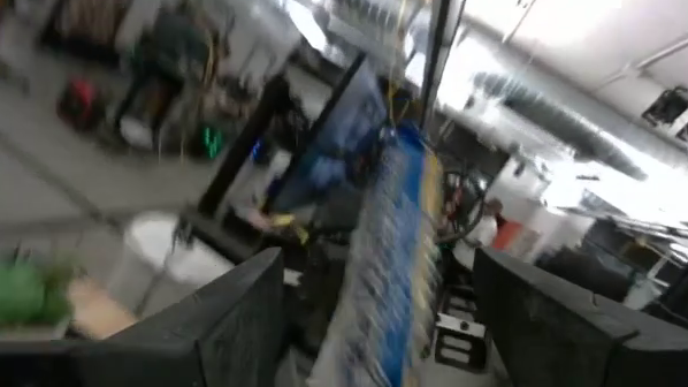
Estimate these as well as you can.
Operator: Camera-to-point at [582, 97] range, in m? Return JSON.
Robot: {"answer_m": 3.47}
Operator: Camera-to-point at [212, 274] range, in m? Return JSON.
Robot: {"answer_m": 1.44}
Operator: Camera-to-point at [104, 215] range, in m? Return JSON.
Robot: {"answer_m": 2.54}
